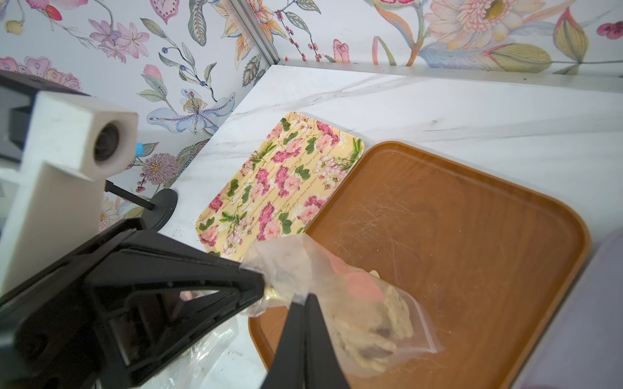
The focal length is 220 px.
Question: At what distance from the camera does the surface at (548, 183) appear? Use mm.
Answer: 215

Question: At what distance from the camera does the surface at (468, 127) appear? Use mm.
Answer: 279

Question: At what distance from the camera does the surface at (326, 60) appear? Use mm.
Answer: 544

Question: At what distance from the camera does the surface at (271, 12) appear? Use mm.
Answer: 544

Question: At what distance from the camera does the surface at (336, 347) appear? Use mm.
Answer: 112

